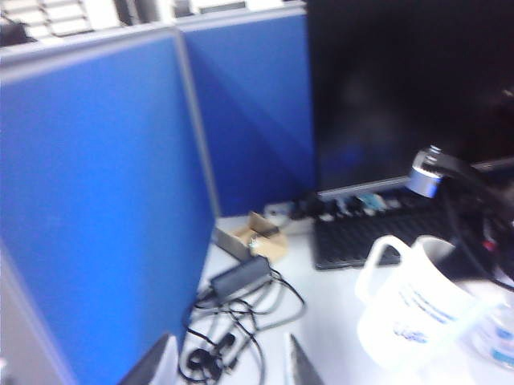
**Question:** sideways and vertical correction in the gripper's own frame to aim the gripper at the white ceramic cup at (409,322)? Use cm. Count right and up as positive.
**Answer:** 13.9, -18.2

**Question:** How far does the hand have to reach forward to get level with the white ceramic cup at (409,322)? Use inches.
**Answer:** 6.7

